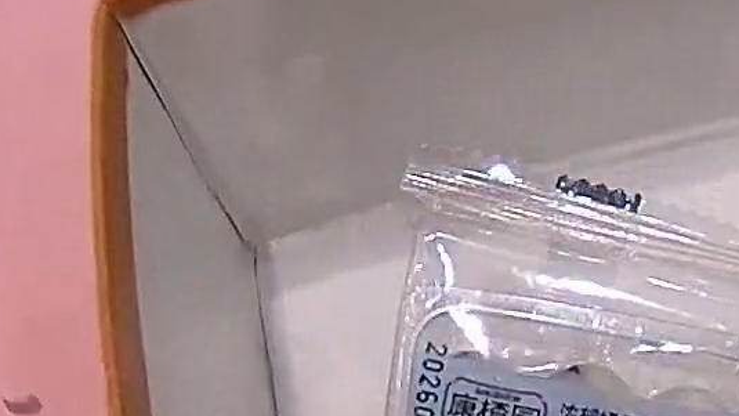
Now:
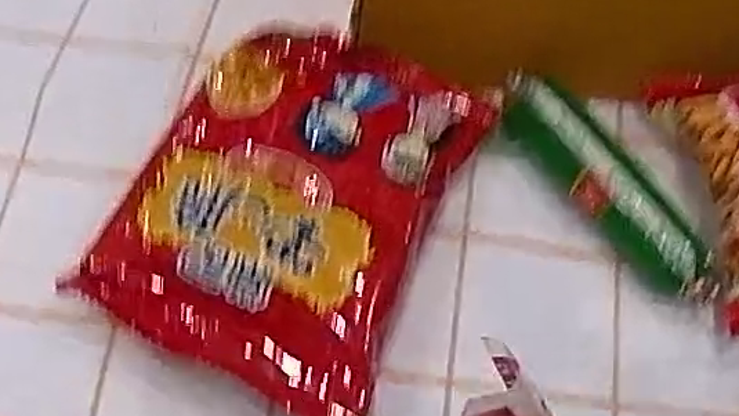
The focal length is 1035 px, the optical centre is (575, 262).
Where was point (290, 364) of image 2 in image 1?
out of view
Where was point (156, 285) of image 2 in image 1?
out of view
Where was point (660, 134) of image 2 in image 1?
out of view
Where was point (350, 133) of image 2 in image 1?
out of view
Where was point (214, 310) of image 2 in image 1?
out of view
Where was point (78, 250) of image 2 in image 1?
out of view
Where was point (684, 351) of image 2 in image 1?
out of view
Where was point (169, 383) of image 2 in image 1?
out of view
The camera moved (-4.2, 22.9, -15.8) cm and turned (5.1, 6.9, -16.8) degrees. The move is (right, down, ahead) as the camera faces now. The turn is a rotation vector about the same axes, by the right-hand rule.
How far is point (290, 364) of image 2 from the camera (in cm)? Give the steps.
In image 1: out of view, so can't triangulate
Depth ≈ 25.8 cm
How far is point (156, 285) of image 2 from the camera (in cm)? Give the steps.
In image 1: out of view, so can't triangulate
Depth ≈ 25.6 cm
